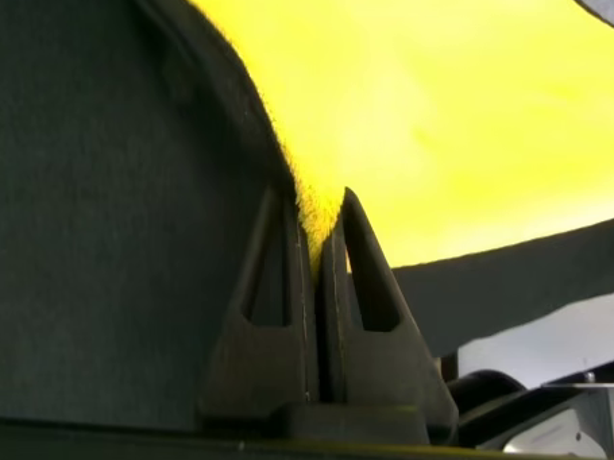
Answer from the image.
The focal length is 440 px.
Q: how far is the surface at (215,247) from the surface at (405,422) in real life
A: 183 mm
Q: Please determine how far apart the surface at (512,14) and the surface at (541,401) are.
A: 362 mm
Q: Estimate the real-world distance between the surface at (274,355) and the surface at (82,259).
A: 162 mm
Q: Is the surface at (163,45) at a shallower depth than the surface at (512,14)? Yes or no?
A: yes
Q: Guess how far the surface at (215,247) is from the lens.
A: 245 mm
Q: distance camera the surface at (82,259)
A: 208 mm
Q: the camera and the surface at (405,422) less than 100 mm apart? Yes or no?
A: yes
